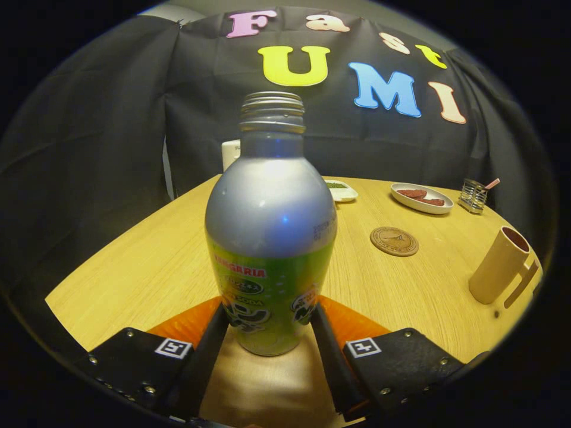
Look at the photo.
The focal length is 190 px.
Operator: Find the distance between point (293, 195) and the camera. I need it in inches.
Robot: About 2.9 in.
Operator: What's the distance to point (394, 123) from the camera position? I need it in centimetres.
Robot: 66.3 cm, roughly.
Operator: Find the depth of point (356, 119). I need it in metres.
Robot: About 0.678 m.
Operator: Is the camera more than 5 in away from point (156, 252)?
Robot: yes
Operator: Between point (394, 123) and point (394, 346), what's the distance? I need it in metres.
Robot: approx 0.908 m
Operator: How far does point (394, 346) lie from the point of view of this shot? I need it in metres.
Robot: The camera is 0.058 m from point (394, 346).
